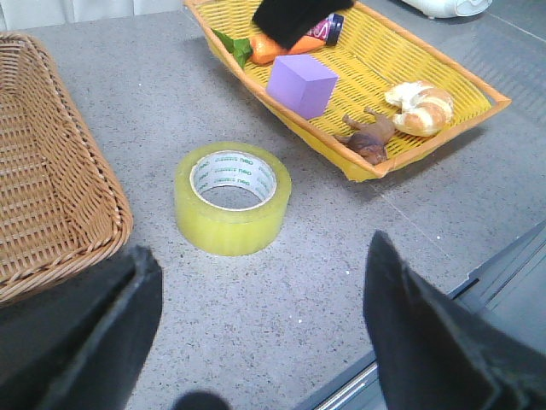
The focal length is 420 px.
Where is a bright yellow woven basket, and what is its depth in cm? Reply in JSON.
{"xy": [376, 55], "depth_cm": 66.8}
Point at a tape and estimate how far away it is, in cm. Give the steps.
Location: (218, 230)
Edges: (175, 198), (287, 198)
Span in pixels = 287 − 175 = 112 px
True span ≈ 10.2 cm
Distance from the camera = focal length × true span / span in pixels = 420 × 10.2 / 112 = 38.2 cm
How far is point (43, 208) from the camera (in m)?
0.380
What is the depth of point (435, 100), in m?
0.539
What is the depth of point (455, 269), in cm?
41.8
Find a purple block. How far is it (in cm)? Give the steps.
Location: (302, 83)
Edges: (273, 65), (329, 100)
Span in pixels = √((329 − 273)² + (100 − 65)²) = 66 px
True span ≈ 8.5 cm
Distance from the camera = focal length × true span / span in pixels = 420 × 8.5 / 66 = 54.1 cm
